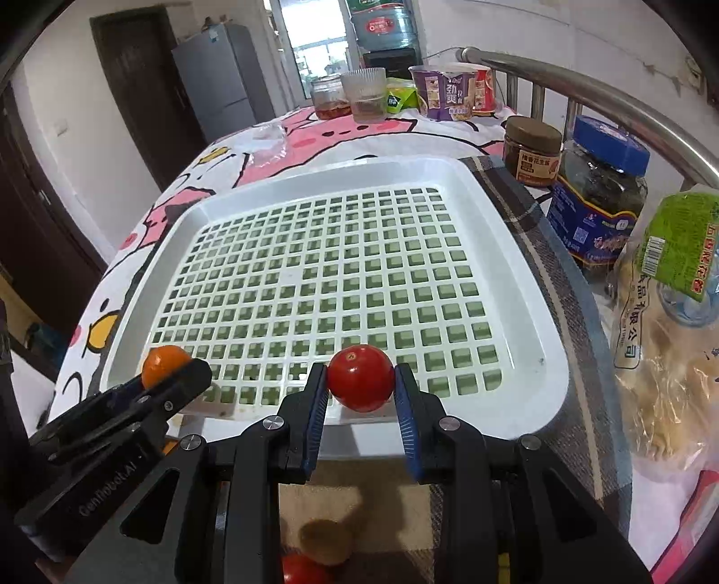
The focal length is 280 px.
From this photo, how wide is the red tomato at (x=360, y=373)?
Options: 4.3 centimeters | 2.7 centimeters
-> 2.7 centimeters
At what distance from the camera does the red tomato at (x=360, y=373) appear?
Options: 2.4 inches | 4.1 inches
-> 4.1 inches
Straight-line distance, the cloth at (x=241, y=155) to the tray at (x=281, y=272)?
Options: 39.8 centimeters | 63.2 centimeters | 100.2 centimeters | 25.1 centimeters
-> 39.8 centimeters
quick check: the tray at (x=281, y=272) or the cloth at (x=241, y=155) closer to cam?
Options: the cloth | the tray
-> the tray
